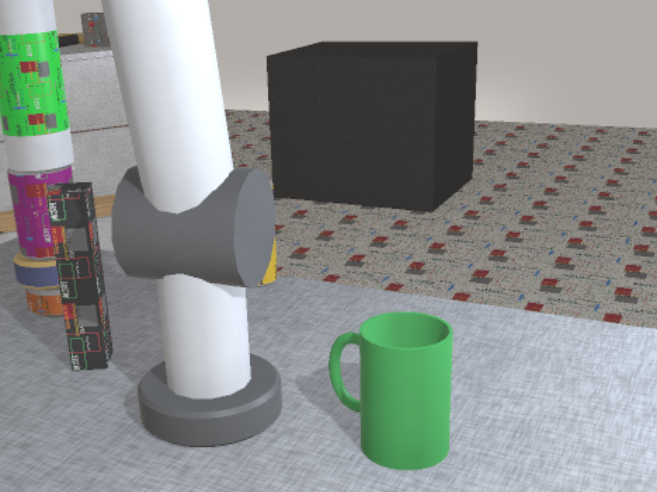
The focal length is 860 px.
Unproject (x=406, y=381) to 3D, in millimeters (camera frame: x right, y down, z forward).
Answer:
(61, 107, 674)

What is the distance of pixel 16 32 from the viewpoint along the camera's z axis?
916mm

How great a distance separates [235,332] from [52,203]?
23.4 cm

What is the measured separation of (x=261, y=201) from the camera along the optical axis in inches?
28.79

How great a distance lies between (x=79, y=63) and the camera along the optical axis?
6.327 ft

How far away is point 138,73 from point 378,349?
10.95 inches

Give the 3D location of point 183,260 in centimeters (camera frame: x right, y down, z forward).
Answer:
(-11.8, 1.2, 69.5)

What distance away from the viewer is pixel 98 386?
847 millimetres

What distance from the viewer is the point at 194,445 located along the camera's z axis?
0.731 metres

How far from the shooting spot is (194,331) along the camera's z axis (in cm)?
72.7

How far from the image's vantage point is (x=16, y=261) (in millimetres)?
1011

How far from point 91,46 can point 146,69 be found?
1.540 metres

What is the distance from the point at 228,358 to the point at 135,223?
14.4 centimetres

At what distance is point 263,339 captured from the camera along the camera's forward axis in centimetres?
94.4

